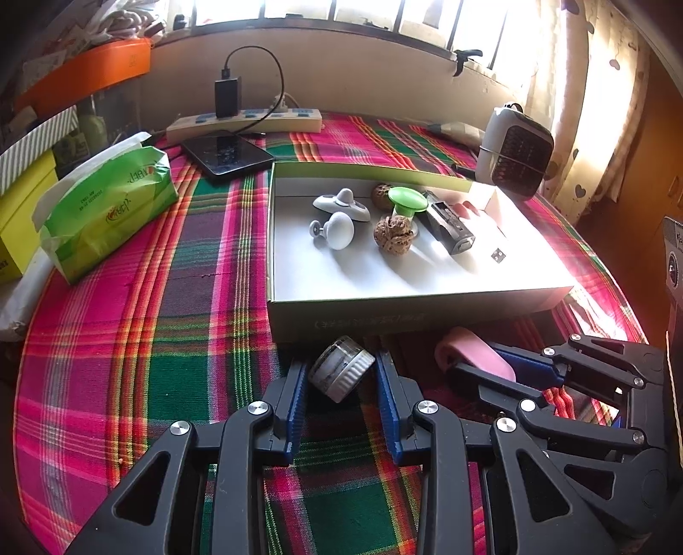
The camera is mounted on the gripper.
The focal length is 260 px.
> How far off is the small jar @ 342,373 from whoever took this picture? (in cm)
10.3
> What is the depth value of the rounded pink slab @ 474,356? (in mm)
119
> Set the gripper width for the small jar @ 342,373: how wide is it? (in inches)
0.8
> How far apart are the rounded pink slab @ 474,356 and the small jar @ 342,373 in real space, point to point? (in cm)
7.0
